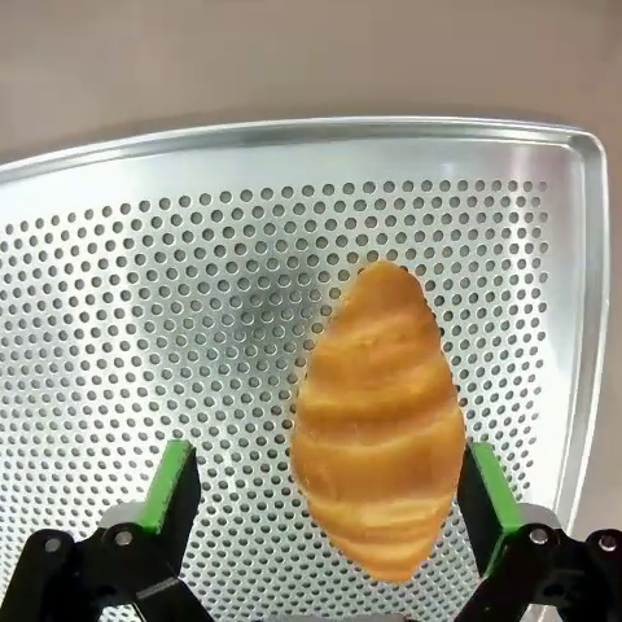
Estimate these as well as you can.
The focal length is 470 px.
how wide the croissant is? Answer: 64mm
